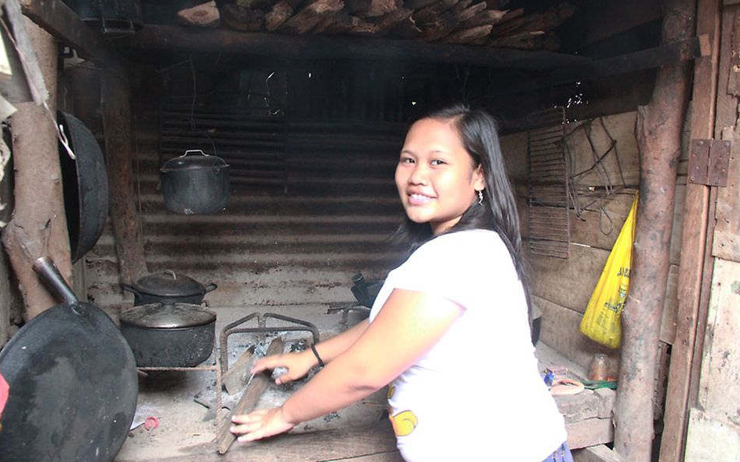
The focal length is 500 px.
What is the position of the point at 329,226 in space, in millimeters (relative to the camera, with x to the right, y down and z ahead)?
(-454, -53, 5607)

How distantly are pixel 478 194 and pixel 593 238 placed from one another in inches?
90.5

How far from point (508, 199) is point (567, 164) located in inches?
94.5

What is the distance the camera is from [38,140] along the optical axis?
2.16m

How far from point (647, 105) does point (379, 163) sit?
3053 mm

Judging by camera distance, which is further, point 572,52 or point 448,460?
point 572,52

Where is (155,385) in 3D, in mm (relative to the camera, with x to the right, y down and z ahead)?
(-1387, 999, 3218)

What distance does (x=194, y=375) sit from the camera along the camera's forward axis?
11.2 feet

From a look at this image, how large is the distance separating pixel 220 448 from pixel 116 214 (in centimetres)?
309

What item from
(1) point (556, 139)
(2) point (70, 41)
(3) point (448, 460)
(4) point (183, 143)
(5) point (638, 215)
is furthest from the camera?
(4) point (183, 143)

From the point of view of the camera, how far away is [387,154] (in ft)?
18.7

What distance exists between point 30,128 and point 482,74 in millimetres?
4021

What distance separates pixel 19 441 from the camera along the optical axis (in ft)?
5.23

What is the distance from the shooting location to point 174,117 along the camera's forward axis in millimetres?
5059

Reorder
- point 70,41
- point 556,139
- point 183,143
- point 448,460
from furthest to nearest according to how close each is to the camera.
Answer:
point 183,143
point 556,139
point 70,41
point 448,460

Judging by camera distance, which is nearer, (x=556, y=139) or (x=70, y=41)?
(x=70, y=41)

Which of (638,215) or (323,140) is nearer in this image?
(638,215)

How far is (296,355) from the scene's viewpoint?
2232 millimetres

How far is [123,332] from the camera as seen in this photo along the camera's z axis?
2.68 m

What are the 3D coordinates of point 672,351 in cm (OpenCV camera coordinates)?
(180, 71, 298)

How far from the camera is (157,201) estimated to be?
5.15m

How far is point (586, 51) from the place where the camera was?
3962 millimetres

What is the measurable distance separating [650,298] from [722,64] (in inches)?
53.0
